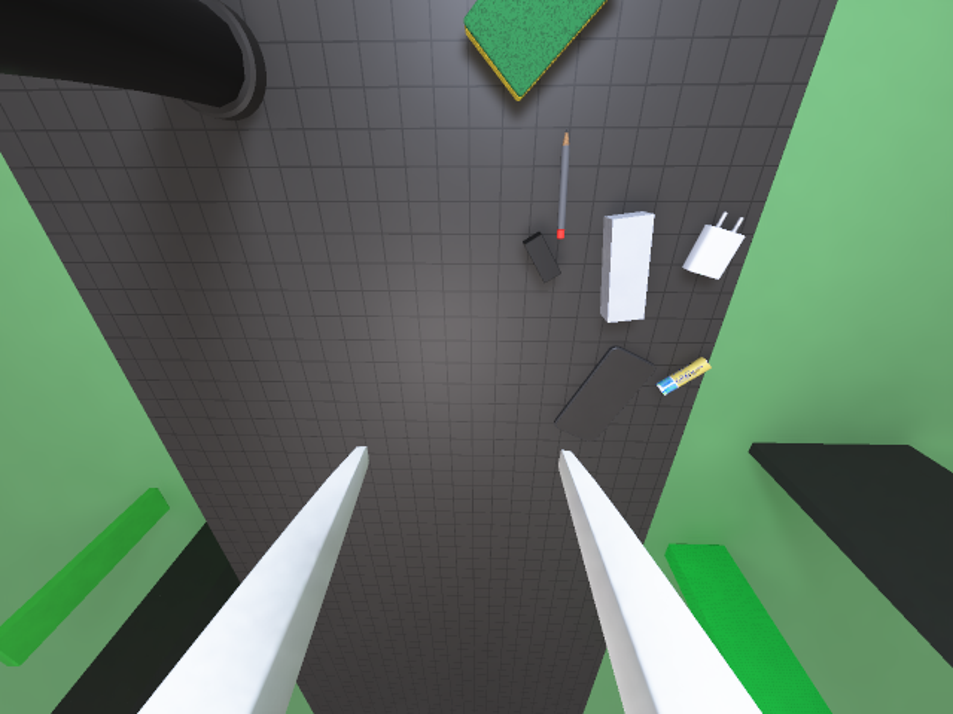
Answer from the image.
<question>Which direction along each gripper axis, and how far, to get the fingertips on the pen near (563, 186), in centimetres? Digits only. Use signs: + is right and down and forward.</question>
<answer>(9.7, -9.2, 28.7)</answer>
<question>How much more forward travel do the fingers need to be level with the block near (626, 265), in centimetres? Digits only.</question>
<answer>26.2</answer>
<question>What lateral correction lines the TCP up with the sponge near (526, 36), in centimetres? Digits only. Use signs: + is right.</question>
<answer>4.9</answer>
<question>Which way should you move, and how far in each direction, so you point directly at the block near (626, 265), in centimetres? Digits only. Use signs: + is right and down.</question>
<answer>(16.8, -1.7)</answer>
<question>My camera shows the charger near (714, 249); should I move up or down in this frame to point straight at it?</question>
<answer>up</answer>
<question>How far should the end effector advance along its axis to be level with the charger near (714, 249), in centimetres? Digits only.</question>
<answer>26.8</answer>
